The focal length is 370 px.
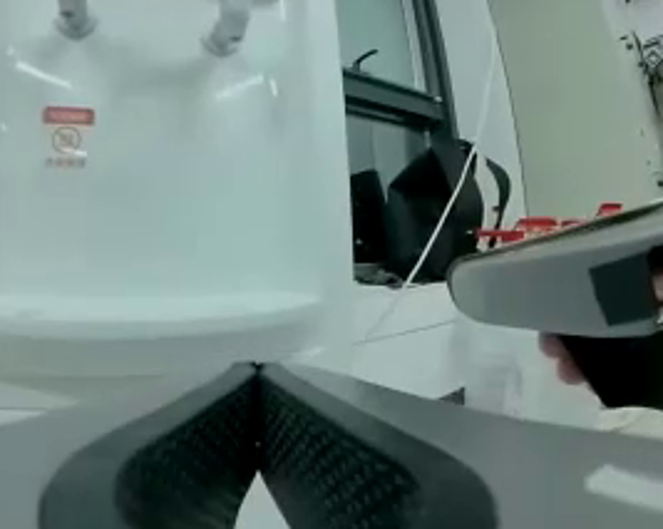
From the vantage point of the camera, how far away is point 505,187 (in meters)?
1.149

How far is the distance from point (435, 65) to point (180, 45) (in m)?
1.491

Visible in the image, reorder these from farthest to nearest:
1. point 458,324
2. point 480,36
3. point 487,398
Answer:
point 480,36 → point 458,324 → point 487,398

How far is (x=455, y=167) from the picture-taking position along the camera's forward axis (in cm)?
104.3

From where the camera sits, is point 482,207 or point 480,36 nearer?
point 482,207

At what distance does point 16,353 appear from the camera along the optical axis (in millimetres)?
147

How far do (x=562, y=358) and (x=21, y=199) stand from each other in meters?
0.296

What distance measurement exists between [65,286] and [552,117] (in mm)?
1463

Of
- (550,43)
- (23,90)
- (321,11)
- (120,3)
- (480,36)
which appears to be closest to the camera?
(23,90)

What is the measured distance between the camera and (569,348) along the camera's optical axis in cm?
15.4

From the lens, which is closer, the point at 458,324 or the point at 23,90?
the point at 23,90

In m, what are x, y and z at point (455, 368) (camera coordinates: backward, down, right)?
(-1.008, 0.278, 0.328)

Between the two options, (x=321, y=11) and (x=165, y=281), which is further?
(x=321, y=11)

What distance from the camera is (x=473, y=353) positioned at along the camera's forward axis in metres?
0.946

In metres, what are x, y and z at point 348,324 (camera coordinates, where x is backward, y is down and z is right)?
(-0.273, 0.042, 0.013)

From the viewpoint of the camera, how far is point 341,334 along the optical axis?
0.269m

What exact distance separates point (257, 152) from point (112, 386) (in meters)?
0.179

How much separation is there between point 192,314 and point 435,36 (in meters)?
1.681

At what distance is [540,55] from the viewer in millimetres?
1178

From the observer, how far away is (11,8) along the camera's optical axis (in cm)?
15.3

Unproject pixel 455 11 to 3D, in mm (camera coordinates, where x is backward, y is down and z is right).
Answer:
(-1376, -1044, 578)

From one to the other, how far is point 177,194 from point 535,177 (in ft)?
4.462

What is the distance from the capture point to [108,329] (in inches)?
6.30
